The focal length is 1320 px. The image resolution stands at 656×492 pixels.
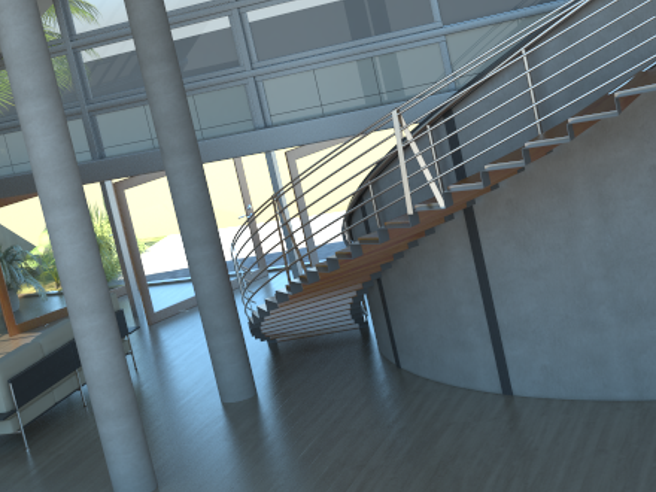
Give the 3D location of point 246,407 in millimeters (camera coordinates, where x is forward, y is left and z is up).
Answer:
(13027, 802, -1585)

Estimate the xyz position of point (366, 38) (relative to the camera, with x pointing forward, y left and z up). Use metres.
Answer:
(16.11, -0.46, 2.52)

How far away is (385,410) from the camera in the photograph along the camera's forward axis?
1208 cm

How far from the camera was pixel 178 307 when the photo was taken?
17896 mm

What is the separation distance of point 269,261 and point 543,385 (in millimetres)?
8911

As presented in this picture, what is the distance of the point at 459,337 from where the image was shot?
1207cm

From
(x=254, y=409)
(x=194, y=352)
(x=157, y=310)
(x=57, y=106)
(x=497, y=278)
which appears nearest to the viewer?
(x=57, y=106)

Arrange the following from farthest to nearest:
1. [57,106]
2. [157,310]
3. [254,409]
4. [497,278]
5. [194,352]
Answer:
[157,310], [194,352], [254,409], [497,278], [57,106]

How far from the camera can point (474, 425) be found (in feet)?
36.8

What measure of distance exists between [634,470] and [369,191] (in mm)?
4089

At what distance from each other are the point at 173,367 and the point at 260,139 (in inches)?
126

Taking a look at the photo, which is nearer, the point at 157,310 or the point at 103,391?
the point at 103,391

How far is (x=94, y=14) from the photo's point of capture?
17269 millimetres

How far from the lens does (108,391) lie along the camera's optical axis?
10992 millimetres

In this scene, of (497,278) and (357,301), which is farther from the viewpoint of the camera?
(357,301)

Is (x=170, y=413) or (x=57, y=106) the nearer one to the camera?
(x=57, y=106)

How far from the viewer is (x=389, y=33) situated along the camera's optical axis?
1601cm

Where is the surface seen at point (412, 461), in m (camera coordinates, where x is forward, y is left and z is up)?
(10.71, -0.65, -1.71)

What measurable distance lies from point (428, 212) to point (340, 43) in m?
6.26

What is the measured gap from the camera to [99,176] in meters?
17.6

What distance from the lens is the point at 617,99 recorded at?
9204 mm

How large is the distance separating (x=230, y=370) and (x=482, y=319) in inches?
110

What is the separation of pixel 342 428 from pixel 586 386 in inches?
83.7
